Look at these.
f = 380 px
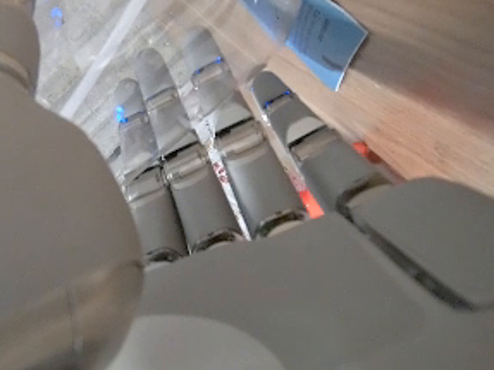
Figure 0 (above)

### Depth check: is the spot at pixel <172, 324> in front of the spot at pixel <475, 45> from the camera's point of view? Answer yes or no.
Yes

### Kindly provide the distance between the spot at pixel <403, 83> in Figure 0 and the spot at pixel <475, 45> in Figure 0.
They're about 4.4 cm apart.

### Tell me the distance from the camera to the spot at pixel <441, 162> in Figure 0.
Around 19.1 cm.

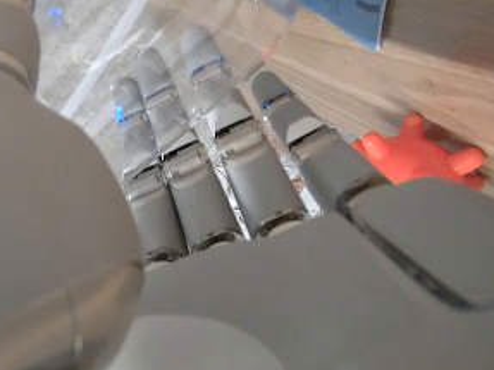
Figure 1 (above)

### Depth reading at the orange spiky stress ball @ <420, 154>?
It's 22.5 cm away.

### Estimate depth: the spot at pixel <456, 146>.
Its depth is about 23.6 cm.

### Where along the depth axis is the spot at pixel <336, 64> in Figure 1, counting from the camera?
26.6 cm, roughly.

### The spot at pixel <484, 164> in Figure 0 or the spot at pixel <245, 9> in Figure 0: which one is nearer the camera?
the spot at pixel <245, 9> in Figure 0

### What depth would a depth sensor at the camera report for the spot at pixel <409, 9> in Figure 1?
Roughly 17.2 cm.

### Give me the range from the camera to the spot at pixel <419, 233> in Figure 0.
Around 7.4 cm.

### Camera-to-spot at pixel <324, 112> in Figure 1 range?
36.4 cm from the camera.

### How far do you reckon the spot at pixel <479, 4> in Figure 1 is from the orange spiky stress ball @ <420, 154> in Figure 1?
Just about 8.9 cm.

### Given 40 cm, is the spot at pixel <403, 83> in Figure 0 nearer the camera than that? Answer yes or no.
Yes

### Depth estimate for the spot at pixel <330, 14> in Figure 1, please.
I'd estimate 20.8 cm.

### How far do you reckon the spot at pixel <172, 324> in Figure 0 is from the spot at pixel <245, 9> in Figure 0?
My estimate is 9.7 cm.

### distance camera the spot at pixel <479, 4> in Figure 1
Roughly 14.6 cm from the viewpoint.

